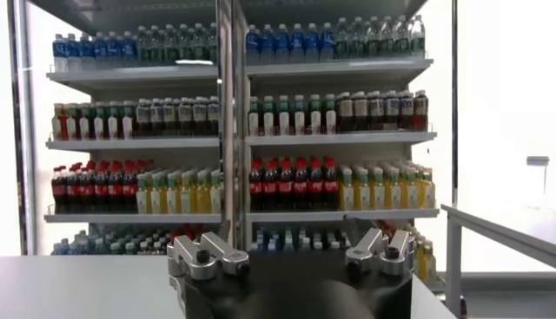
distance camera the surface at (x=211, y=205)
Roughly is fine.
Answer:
About 136 cm from the camera.
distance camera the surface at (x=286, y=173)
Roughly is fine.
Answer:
About 135 cm from the camera.
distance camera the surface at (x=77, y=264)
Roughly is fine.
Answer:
About 60 cm from the camera.
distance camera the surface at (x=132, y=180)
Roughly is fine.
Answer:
About 138 cm from the camera.
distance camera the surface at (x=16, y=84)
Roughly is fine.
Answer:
About 128 cm from the camera.
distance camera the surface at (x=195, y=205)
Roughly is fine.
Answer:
About 137 cm from the camera.
